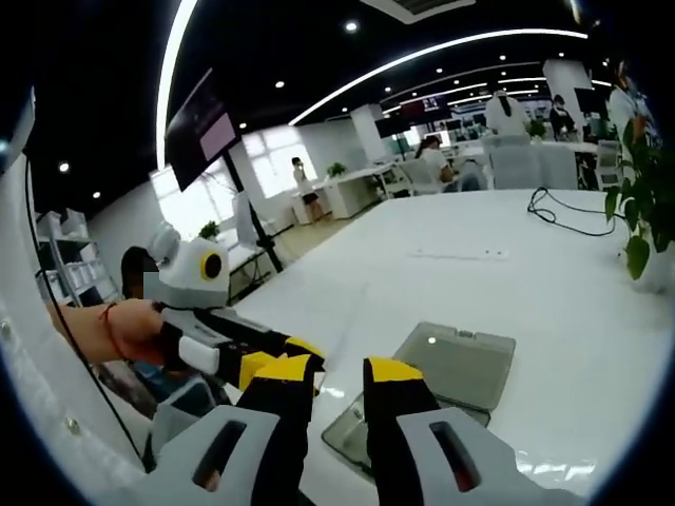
Tell which is farther away: the spot at pixel [343, 284] or the spot at pixel [347, 109]. -> spot at pixel [347, 109]
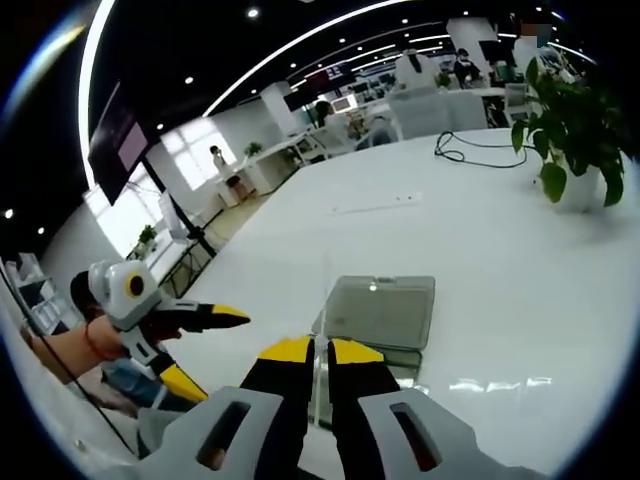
Tell which is farther away: the spot at pixel [465, 169] or the spot at pixel [155, 226]. -> spot at pixel [155, 226]
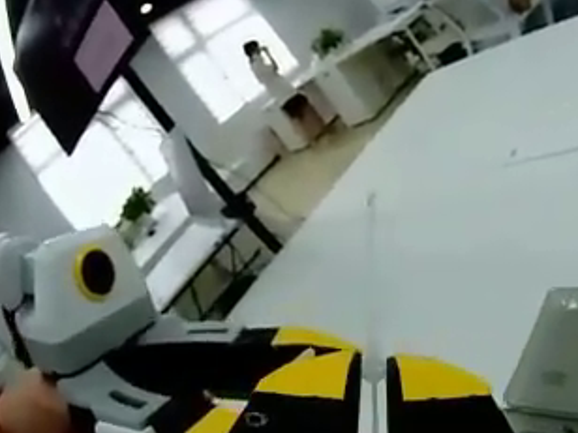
Tell which is farther away: the spot at pixel [167, 94] or the spot at pixel [389, 220]. -> spot at pixel [167, 94]
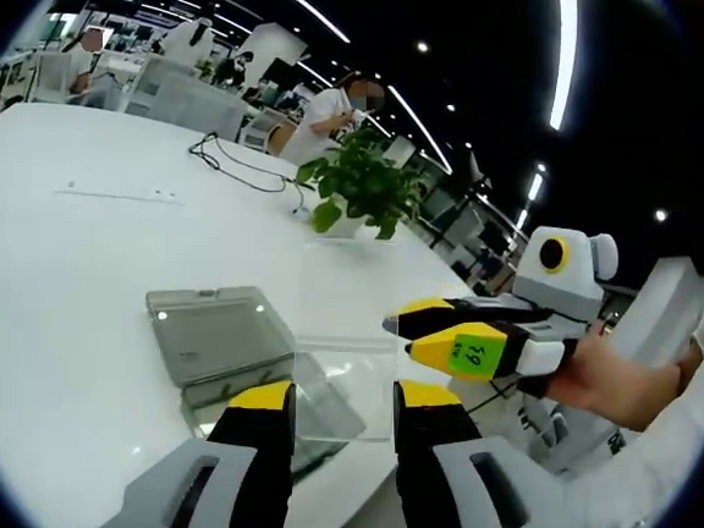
Tell which is farther away: the spot at pixel [170, 115] or the spot at pixel [460, 248]. -> spot at pixel [460, 248]
